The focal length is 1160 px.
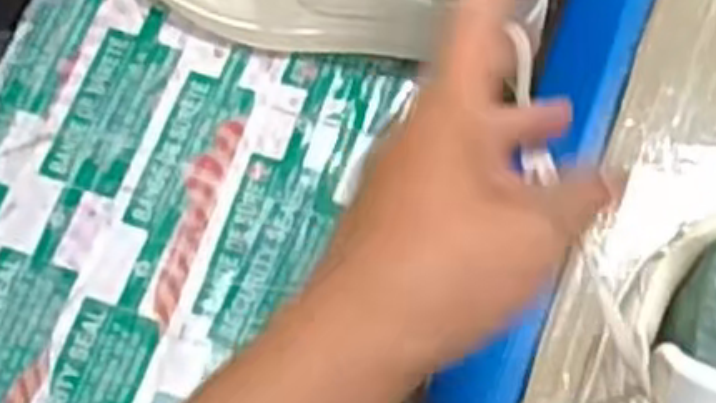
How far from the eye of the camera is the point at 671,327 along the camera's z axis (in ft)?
1.726

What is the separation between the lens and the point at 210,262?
73.7cm

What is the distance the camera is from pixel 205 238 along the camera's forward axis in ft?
2.440

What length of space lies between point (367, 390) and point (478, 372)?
0.353 meters

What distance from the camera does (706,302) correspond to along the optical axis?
506 millimetres

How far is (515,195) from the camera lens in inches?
14.98

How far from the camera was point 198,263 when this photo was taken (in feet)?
2.423

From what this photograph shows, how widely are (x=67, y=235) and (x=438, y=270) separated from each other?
44.4 cm

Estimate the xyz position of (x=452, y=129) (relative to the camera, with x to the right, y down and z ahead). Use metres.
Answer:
(0.032, -0.025, 0.394)

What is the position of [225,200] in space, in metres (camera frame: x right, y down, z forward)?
(-0.083, -0.001, 0.748)

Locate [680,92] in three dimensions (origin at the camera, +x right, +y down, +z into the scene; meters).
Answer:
(0.187, -0.063, 0.660)

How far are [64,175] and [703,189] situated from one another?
403 millimetres

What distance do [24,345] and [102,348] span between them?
0.048m

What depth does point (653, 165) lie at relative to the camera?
65.0 centimetres

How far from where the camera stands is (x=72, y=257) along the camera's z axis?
0.752m

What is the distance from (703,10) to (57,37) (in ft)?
1.394

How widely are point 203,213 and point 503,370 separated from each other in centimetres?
21.4

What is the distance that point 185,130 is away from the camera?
30.15 inches
